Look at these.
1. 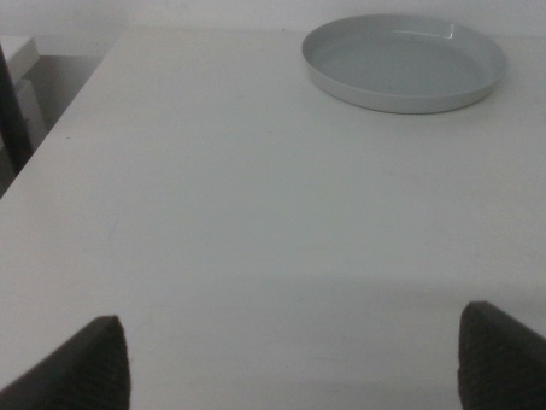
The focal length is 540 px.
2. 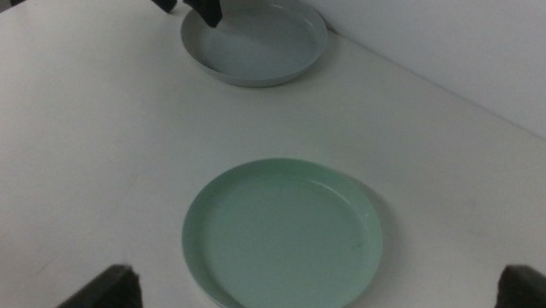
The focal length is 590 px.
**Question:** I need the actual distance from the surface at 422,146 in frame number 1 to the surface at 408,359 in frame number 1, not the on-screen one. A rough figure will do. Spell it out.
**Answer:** Twenty centimetres

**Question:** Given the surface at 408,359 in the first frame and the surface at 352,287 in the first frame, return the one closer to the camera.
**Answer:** The surface at 408,359 in the first frame

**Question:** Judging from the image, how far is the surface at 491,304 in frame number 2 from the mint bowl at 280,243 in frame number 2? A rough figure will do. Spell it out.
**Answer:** Nineteen centimetres

